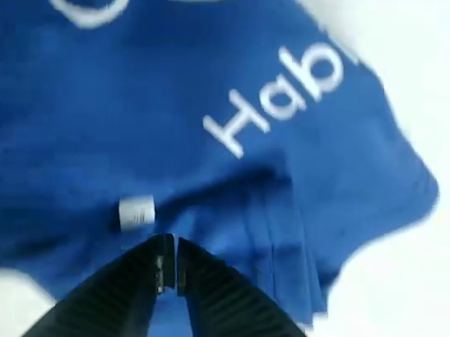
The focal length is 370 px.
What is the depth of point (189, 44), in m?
0.129
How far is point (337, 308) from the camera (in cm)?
18.6
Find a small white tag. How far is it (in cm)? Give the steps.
Location: (137, 212)
Opposite edges: (134, 196), (138, 226)
Span in pixels = sqrt((138 - 134)^2 + (226 - 196)^2) = 30 px
Real span: about 1.3 cm
Depth = focal length * real span / span in pixels = 370 * 1.3 / 30 = 16.0 cm
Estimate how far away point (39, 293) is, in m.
0.173
